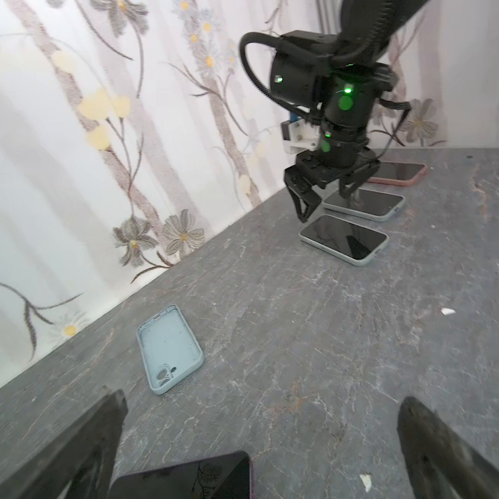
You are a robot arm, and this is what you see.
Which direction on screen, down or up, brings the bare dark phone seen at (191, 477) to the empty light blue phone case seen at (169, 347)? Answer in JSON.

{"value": "up"}

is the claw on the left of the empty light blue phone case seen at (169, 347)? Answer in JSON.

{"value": false}

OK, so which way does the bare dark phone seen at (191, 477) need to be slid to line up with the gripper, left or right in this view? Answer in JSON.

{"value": "right"}

